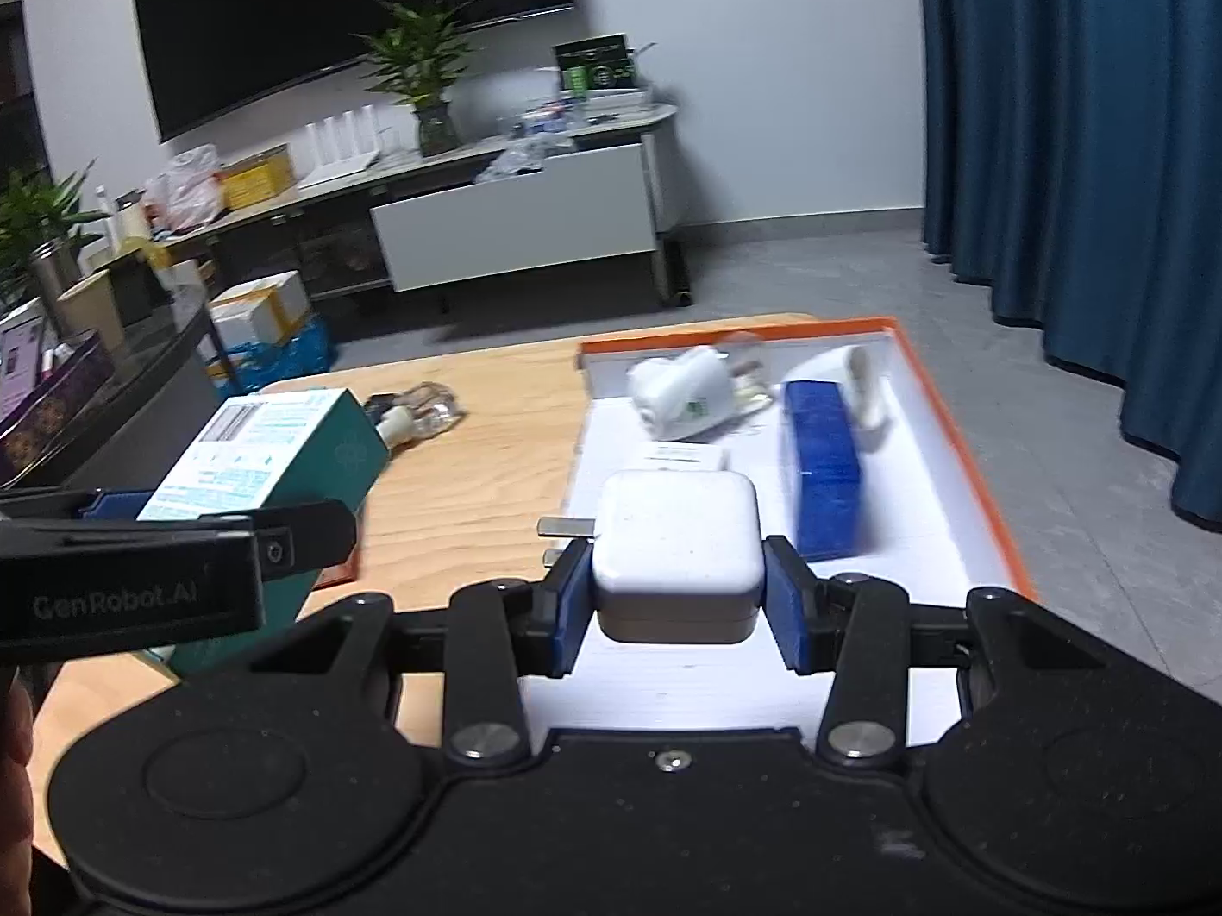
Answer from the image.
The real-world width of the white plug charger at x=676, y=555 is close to 1.3 inches.
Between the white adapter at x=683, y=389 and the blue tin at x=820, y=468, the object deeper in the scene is the white adapter.
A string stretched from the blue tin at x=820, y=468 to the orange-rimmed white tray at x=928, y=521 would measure 3.5 inches.
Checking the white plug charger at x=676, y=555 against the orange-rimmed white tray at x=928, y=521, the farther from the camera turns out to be the orange-rimmed white tray.
